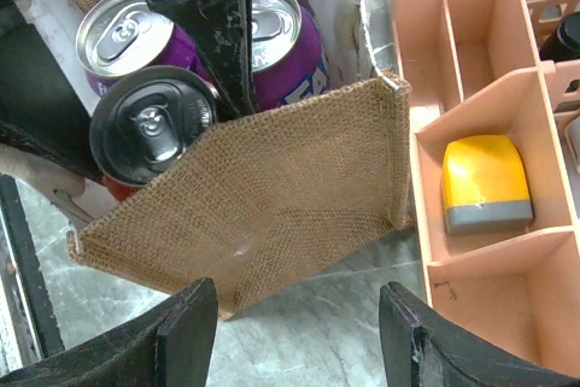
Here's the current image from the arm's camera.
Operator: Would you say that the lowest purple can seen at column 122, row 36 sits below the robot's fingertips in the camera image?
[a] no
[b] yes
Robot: a
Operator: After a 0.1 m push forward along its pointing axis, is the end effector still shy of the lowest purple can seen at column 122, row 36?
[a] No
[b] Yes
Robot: b
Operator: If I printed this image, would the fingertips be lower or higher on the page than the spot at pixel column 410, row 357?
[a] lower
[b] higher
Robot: b
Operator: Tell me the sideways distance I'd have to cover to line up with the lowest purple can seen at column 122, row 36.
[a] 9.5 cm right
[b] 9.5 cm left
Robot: b
